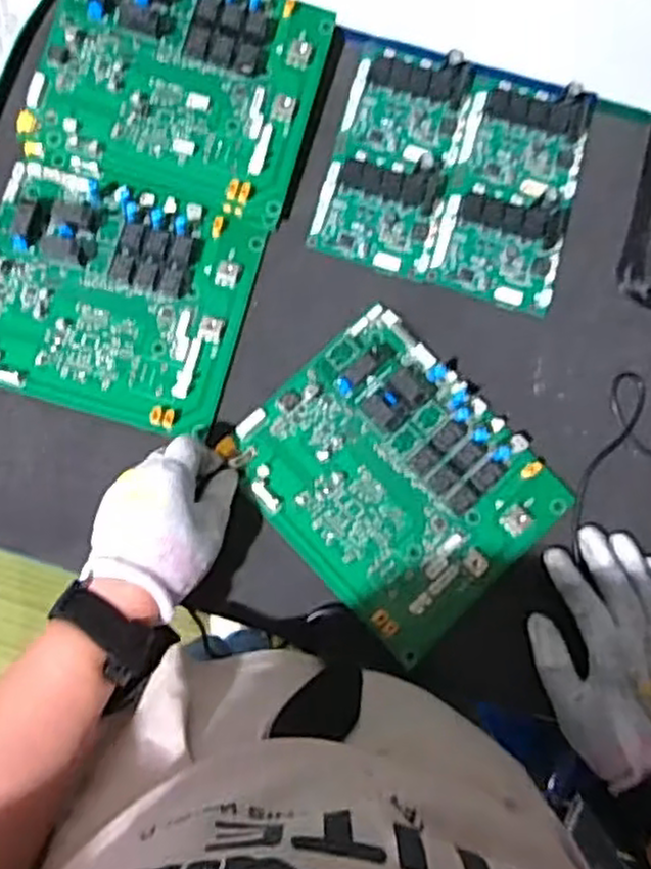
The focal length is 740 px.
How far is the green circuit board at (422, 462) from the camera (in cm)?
51.8
